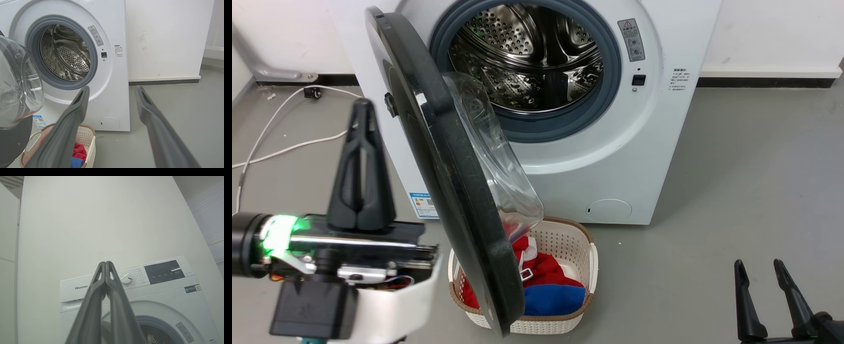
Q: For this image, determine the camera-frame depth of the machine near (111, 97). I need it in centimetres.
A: 57cm
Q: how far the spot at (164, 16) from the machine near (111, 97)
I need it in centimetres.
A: 78cm
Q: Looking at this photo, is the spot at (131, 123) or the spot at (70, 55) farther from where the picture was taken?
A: The spot at (70, 55)
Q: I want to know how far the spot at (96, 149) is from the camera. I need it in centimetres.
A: 63cm
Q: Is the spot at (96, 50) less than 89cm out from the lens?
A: Yes
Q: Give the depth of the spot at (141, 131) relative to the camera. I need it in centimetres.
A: 70cm
